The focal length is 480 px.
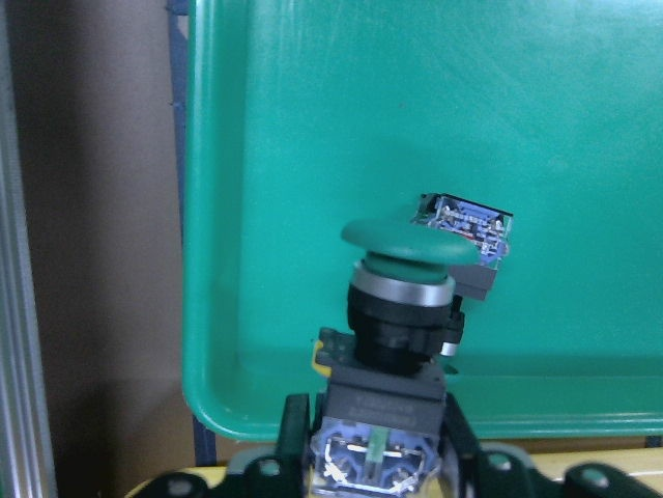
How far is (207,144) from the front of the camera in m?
0.189

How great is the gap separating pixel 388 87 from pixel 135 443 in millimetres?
203

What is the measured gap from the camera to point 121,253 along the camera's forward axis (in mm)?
214

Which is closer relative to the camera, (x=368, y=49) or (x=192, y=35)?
(x=192, y=35)

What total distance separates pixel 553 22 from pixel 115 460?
289 millimetres

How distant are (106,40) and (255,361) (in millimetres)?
154

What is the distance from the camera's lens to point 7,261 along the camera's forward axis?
150 millimetres

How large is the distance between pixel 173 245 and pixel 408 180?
0.367 feet

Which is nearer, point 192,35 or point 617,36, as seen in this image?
point 192,35

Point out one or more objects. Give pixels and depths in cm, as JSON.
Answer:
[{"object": "held green button", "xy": [398, 310], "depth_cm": 13.1}]

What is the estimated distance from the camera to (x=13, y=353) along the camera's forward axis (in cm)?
15.1

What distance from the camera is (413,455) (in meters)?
0.132

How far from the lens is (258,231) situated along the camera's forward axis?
0.218m

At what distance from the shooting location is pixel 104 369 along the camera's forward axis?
8.63 inches

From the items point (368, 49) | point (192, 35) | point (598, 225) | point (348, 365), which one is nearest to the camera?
point (348, 365)

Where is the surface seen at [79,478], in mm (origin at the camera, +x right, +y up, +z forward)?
(-121, -109, 223)

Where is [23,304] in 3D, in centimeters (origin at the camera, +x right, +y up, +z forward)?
(-10.4, -1.9, 15.8)

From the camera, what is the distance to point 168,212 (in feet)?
0.702
